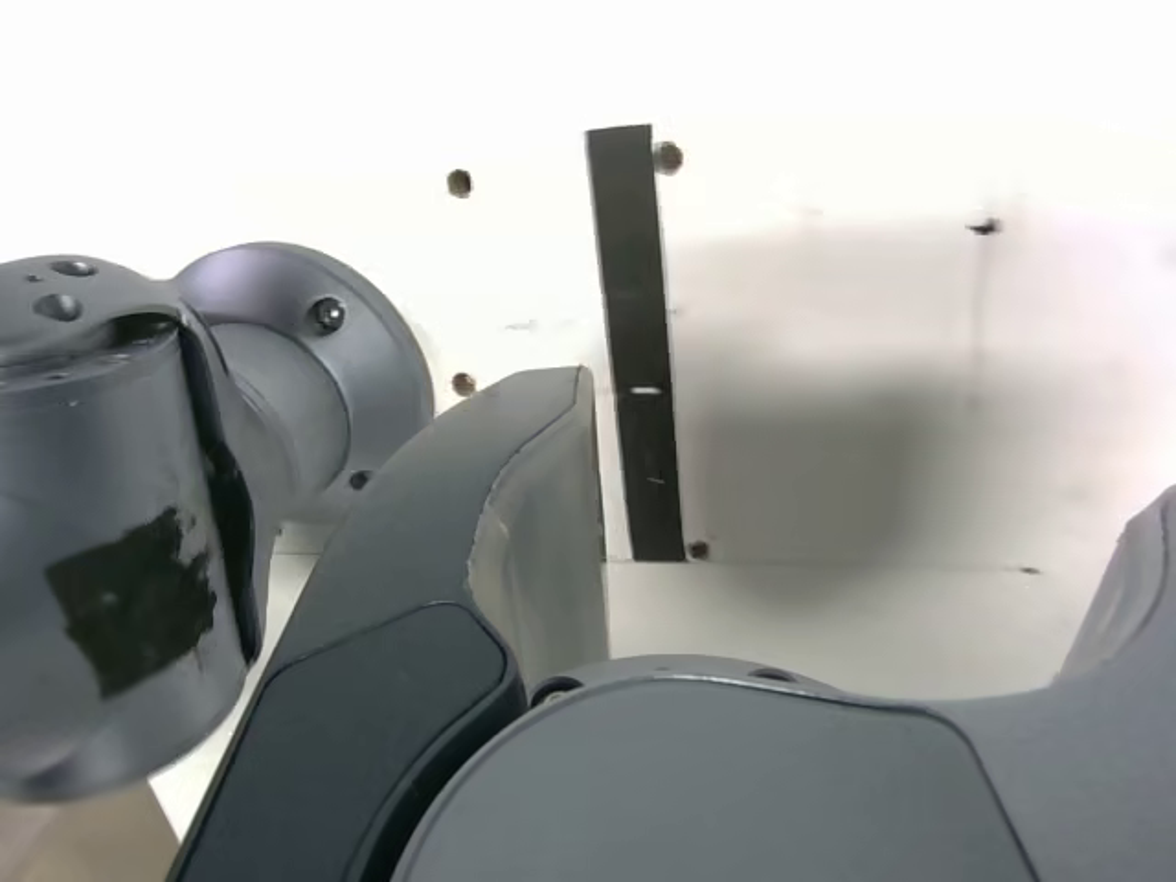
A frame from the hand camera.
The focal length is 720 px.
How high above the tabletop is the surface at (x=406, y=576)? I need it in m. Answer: About 0.163 metres.
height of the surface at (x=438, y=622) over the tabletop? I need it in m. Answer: About 0.169 metres.
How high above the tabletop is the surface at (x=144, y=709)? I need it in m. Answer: About 0.121 metres.
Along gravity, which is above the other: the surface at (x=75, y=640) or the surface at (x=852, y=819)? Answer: The surface at (x=852, y=819).
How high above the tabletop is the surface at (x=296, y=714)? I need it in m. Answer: About 0.180 metres.
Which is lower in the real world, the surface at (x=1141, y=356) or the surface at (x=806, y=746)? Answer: The surface at (x=1141, y=356).
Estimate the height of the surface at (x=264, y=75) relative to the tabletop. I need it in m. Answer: About 0.000 metres.
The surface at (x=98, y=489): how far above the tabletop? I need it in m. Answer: About 0.117 metres.
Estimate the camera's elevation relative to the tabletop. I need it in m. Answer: About 0.223 metres.
